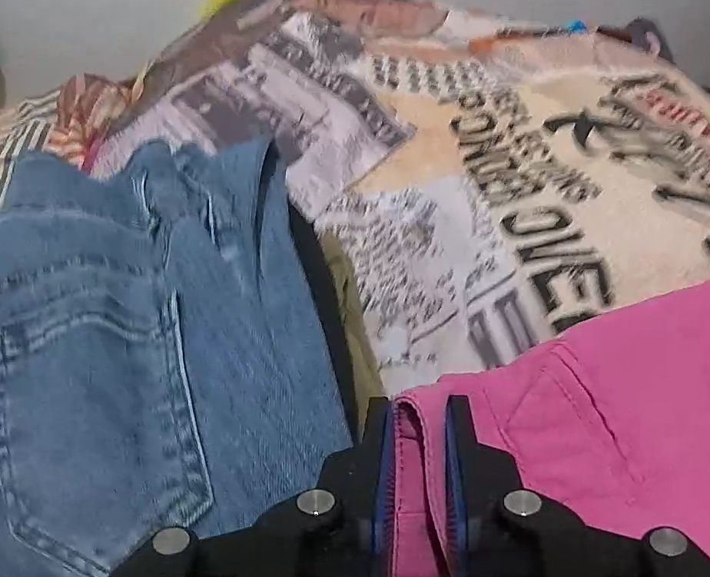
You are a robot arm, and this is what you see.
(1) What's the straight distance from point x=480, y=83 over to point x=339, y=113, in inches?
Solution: approx 5.9 in
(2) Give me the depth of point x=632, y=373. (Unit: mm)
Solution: About 141 mm.
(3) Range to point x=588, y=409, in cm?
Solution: Around 13.0 cm.
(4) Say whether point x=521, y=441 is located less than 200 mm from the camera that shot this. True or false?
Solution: True.
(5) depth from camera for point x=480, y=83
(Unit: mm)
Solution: Roughly 420 mm.
